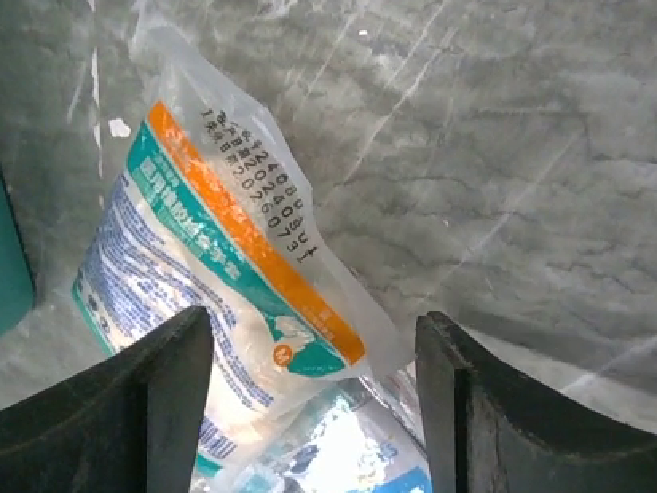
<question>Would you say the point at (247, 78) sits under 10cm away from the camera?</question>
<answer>no</answer>
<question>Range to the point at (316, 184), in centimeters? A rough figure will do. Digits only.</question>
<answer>16</answer>
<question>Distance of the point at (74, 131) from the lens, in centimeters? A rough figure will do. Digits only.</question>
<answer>20</answer>
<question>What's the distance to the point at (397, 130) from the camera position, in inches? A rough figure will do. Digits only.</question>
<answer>6</answer>
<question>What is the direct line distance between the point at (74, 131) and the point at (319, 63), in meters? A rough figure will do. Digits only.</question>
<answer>0.10</answer>
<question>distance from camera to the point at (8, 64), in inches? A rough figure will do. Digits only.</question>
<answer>8</answer>
